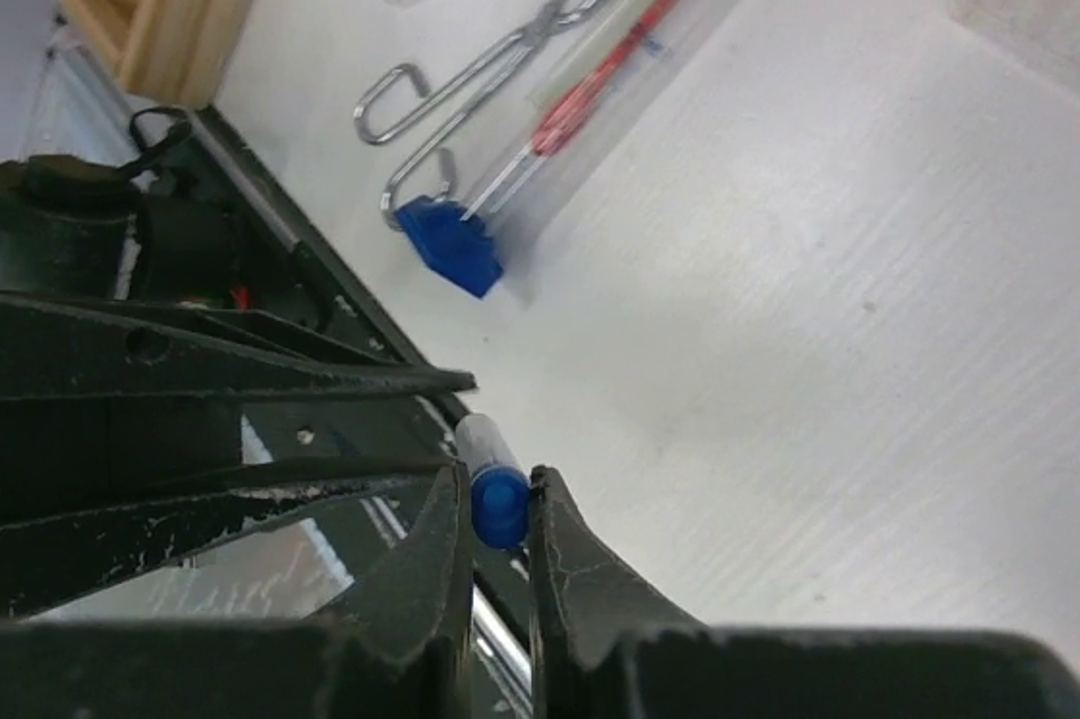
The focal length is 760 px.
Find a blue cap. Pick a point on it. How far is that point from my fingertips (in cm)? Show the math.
Where the fingertips would meet: at (506, 482), depth ≈ 14.9 cm
Blue cap: at (453, 244), depth ≈ 31.0 cm
Ahead = object depth - fingertip depth = 31.0 - 14.9 = 16.1 cm
Right of the fingertips ≈ -2.4 cm
Down from the fingertips ≈ -7.9 cm
Straight-line distance = sqrt(ahead^2 + right^2 + down^2) = sqrt(16.1^2 + (-2.4)^2 + (-7.9)^2) = 18.1 cm
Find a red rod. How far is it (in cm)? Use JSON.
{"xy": [568, 115], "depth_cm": 31.0}
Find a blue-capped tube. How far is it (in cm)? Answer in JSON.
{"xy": [501, 482], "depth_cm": 13.0}
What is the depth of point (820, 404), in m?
0.26
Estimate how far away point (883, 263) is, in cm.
24.7
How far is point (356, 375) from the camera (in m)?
0.19
